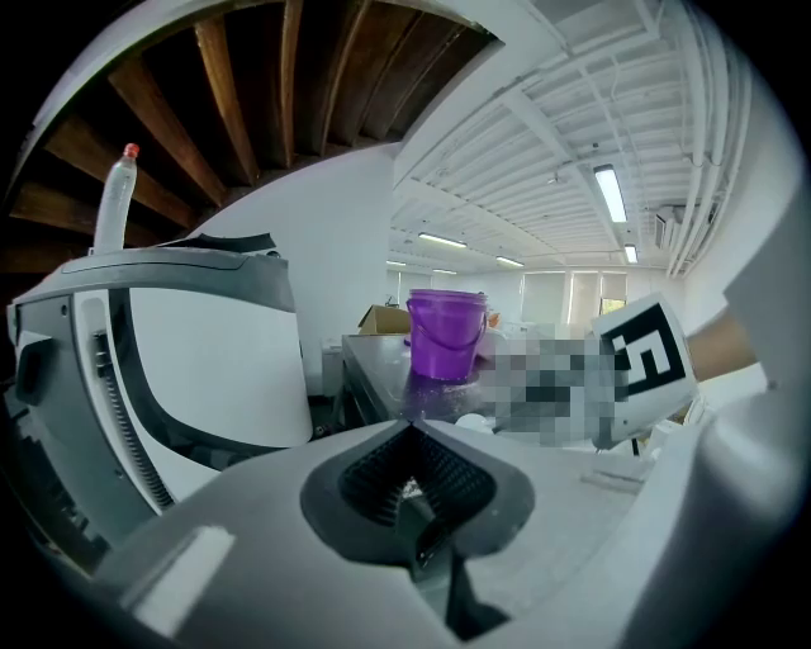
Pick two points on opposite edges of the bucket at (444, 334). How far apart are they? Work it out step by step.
Real span ≈ 14.0 cm
Edge pixels: (411, 336), (483, 336)
Span in pixels = 483 - 411 = 72 px
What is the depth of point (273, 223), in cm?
111.3
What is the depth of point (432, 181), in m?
2.17
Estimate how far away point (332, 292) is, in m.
1.46
